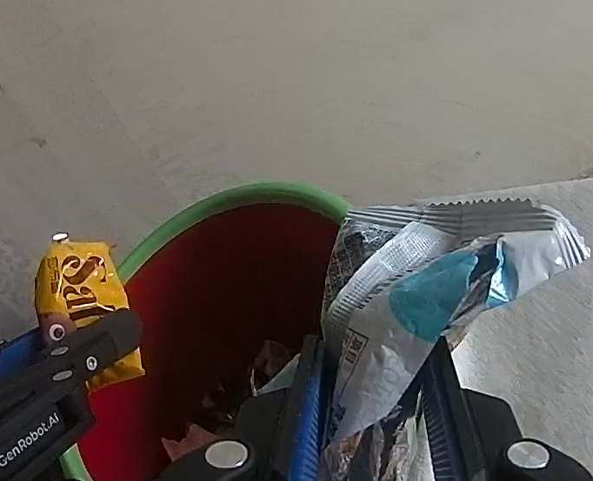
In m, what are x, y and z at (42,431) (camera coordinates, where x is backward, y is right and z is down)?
(-0.134, -0.074, 0.054)

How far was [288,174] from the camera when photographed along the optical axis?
573mm

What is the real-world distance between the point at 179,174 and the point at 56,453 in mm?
420

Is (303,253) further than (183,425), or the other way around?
(183,425)

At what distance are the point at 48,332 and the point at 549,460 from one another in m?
0.19

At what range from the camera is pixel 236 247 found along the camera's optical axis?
1.327ft

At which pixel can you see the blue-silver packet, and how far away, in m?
(412,308), 0.101 m

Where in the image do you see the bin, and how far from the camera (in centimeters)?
[229,265], 41.8 centimeters

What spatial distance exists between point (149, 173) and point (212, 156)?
2.59 inches

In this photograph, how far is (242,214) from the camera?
14.87 inches

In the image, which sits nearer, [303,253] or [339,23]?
[303,253]

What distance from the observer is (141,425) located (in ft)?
1.27

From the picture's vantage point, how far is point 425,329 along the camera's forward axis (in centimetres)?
10.0

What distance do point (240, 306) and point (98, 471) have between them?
19.4cm

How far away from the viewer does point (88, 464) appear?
293 mm

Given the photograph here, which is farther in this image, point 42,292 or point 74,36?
point 74,36

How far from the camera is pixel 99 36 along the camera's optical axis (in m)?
0.41

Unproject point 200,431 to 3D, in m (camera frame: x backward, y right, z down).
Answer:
(-0.403, -0.080, 0.152)

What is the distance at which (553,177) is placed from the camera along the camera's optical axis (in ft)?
2.35
